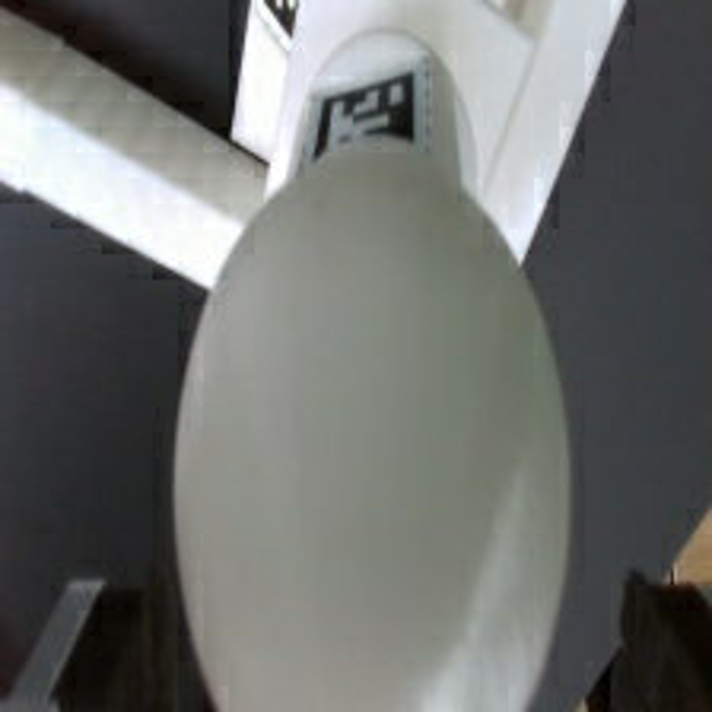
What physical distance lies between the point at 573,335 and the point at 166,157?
0.179 m

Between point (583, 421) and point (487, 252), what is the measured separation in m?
0.204

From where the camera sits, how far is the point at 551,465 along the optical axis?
0.069m

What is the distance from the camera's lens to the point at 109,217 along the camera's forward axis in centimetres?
17.4

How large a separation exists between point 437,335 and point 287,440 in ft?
0.068

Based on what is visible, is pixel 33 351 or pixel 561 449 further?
pixel 33 351

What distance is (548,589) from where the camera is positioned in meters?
0.068

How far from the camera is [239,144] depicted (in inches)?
7.49

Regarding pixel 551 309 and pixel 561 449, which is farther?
pixel 551 309

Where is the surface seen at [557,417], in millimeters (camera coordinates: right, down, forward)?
(28, 5, 72)

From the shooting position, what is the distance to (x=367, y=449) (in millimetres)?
62

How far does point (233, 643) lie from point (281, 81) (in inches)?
5.14

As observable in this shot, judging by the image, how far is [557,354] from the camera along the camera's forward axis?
23.7cm

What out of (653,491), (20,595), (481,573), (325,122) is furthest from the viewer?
(20,595)

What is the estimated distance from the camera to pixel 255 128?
0.184 metres

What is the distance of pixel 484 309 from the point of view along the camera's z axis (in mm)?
68

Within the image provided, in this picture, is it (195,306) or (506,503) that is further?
(195,306)

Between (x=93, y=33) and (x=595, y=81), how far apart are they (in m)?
0.187

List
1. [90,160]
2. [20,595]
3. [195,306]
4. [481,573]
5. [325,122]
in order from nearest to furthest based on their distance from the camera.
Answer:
[481,573] < [325,122] < [90,160] < [195,306] < [20,595]

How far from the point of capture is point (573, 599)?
0.298 meters

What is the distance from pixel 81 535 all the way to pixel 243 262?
25.5cm

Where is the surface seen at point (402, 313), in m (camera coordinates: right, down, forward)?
(0.005, -0.003, 0.065)

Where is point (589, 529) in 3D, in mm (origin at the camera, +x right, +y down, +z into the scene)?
(126, 56, 278)
